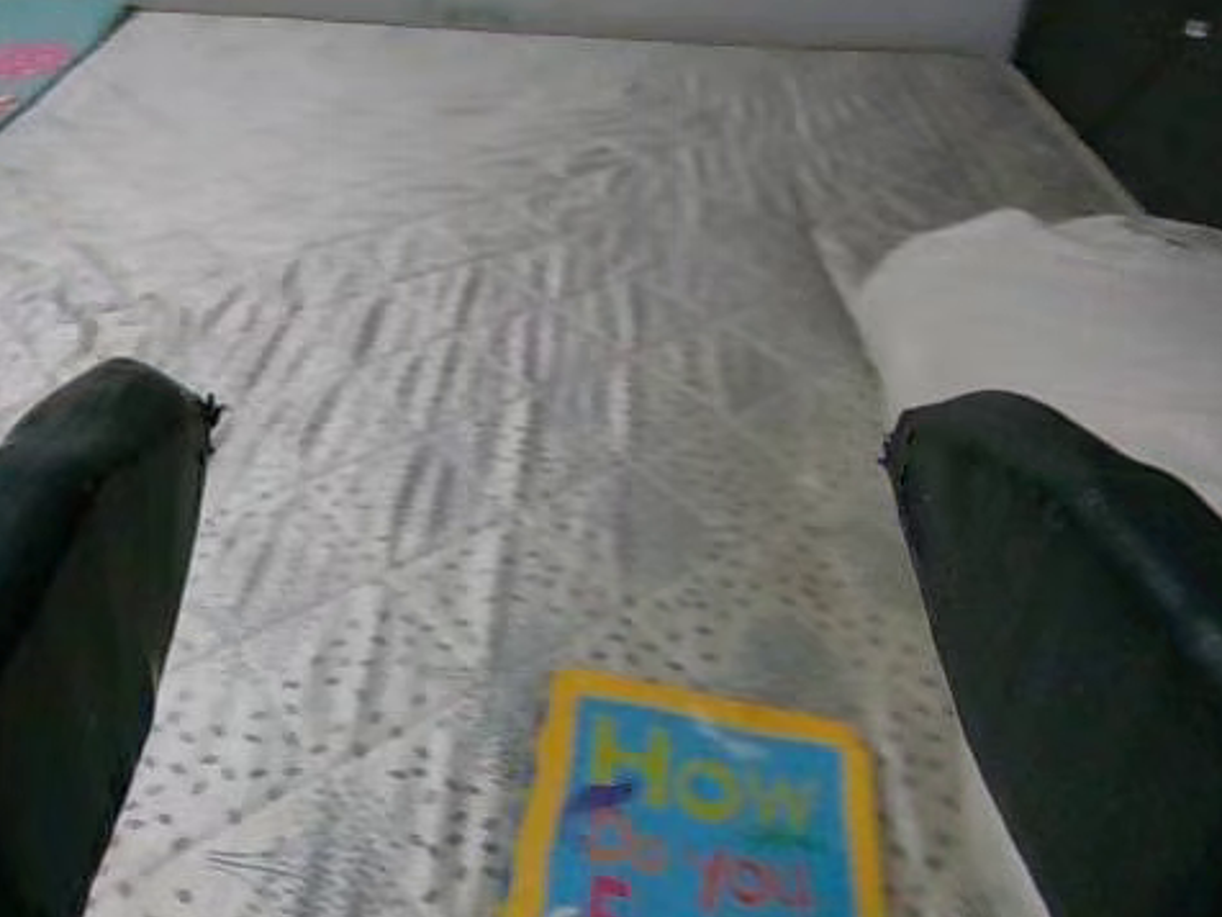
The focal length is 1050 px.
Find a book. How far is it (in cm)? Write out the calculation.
Position in the image: (702, 846)
Edges: (519, 834), (879, 834)
Size in the image = 879 − 519 = 360 px
True size ≈ 16.5 cm
Depth = focal length × true size / size in the image = 1050 × 16.5 / 360 = 48.1 cm
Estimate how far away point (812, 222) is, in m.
0.987
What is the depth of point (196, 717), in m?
0.532
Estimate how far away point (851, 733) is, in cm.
52.7
